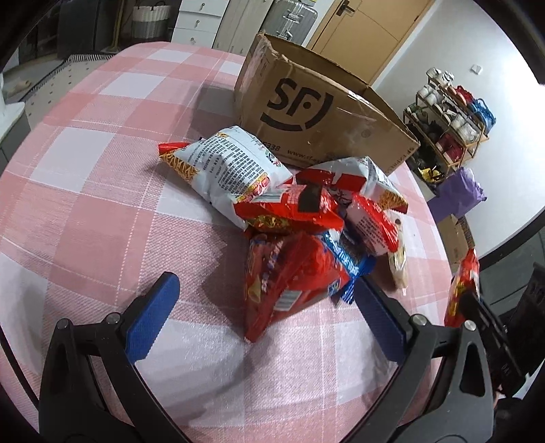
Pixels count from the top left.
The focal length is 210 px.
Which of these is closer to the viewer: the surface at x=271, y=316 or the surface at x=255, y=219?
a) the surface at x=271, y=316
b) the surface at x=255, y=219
a)
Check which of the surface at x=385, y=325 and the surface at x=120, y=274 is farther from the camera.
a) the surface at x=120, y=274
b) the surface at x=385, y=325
a)
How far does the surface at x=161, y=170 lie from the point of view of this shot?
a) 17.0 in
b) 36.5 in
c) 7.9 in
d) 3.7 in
c)
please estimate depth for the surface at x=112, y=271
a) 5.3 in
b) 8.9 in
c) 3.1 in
a)
